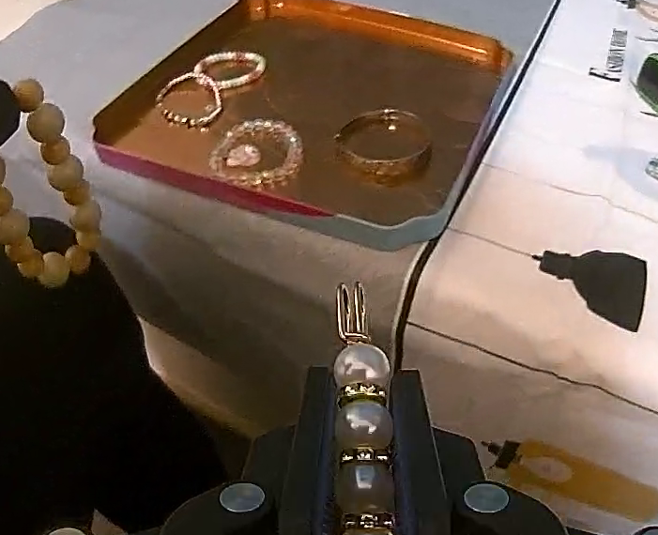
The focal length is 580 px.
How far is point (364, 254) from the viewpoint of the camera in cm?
30.8

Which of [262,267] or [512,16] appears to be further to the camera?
[512,16]

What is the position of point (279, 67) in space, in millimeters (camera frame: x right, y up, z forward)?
(-41, 159, 440)

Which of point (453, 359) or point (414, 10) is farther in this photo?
point (414, 10)

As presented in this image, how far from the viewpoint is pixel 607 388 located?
0.871 feet

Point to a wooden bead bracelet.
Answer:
[40,185]

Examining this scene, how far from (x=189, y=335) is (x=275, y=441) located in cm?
37.1

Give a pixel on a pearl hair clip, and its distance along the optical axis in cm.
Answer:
[362,422], 10.8 cm

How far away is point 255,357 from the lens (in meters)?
0.420

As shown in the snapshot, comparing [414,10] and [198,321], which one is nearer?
[198,321]

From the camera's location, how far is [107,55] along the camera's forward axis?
18.38 inches

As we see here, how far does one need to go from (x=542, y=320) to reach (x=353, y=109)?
205mm

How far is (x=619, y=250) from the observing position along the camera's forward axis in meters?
0.306

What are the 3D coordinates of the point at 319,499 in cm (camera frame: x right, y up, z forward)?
(-0.2, -3.6, 8.4)

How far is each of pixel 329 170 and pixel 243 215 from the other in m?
0.062

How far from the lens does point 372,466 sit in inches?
4.08

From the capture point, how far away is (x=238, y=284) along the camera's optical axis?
36.3 centimetres

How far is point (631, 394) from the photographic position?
0.853 ft

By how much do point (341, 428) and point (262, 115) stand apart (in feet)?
1.057
